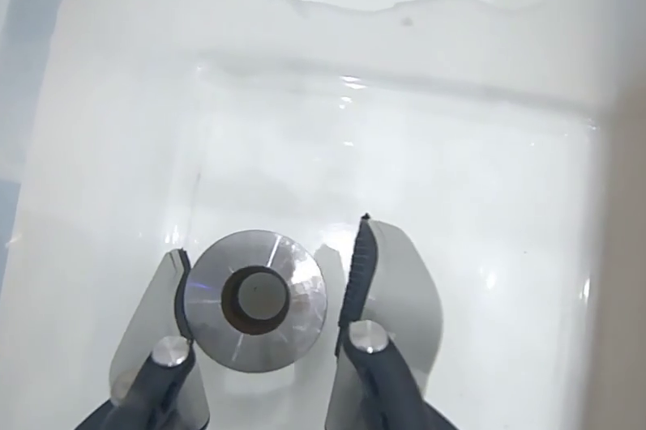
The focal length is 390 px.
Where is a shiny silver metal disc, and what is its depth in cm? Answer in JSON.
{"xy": [255, 290], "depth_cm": 10.1}
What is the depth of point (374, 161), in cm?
15.6
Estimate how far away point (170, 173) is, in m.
0.16
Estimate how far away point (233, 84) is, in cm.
15.9
